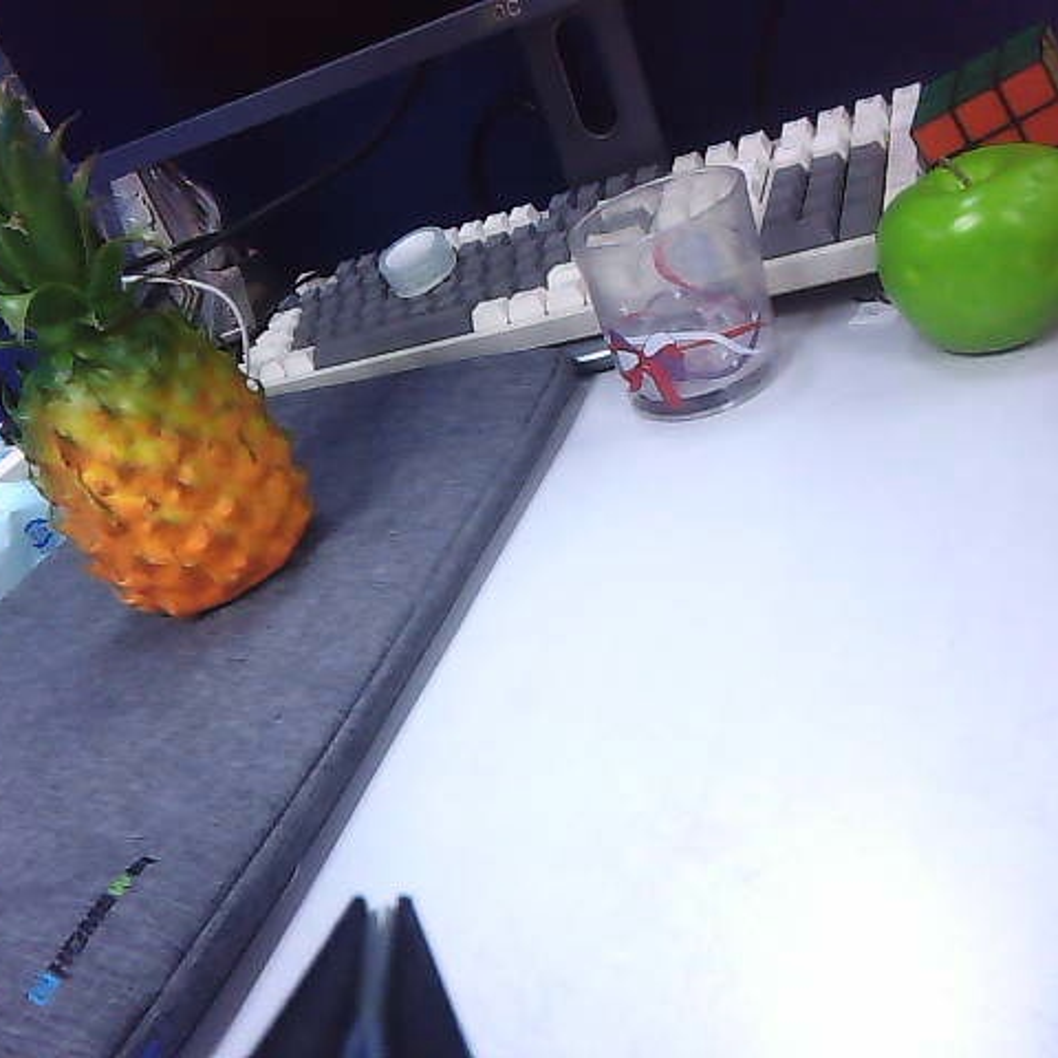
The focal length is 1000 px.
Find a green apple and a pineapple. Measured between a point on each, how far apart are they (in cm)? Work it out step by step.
Green apple: pixel (986, 247), depth ≈ 38.2 cm
Pineapple: pixel (164, 468), depth ≈ 40.4 cm
Gap across the image ≈ 32.9 cm
Depth gap = 40.4 − 38.2 = 2.2 cm
Distance = √(gap across the image² + depth gap²) = √(32.9² + 2.2²) = 33.0 cm
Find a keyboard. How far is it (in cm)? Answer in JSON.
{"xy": [821, 181], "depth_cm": 50.1}
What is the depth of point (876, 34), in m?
0.55
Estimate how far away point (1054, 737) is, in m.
0.26
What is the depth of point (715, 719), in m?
0.31
